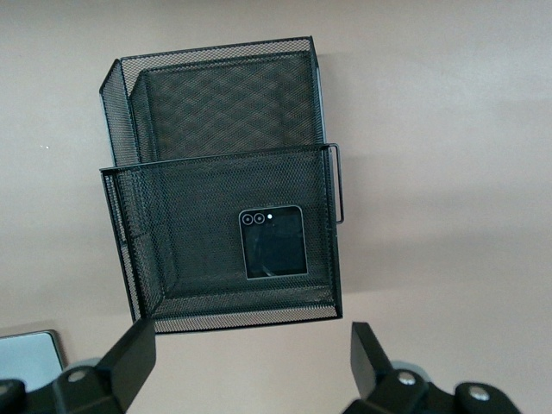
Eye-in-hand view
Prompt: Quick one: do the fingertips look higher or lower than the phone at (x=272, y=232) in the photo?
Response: lower

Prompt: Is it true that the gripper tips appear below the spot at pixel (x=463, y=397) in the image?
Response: no

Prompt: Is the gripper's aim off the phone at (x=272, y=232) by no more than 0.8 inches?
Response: yes

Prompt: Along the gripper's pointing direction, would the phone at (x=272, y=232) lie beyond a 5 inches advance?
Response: yes

